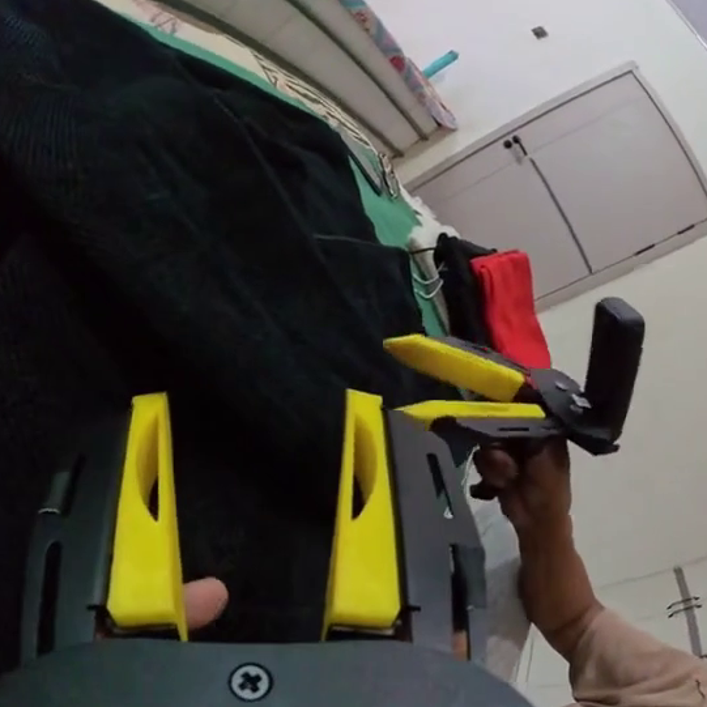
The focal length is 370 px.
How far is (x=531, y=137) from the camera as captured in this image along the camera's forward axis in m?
2.337

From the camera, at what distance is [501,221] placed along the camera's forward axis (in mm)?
2569

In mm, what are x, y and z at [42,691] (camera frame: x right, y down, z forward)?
(-44, 51, 25)

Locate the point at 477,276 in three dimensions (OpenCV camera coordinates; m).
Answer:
(0.288, -0.178, 0.837)

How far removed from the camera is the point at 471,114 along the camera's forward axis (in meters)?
2.466

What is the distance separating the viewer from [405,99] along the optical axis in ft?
6.789

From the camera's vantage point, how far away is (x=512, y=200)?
2499 millimetres

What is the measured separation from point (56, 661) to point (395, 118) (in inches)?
108.08

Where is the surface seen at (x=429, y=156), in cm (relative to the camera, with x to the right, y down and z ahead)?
(63.6, -150.6, 266.6)

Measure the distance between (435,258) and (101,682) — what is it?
0.951 meters

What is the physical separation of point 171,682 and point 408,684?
0.037m

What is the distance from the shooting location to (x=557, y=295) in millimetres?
2484

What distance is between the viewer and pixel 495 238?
8.549 ft

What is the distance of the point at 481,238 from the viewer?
8.676ft

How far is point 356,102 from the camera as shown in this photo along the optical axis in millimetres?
1901
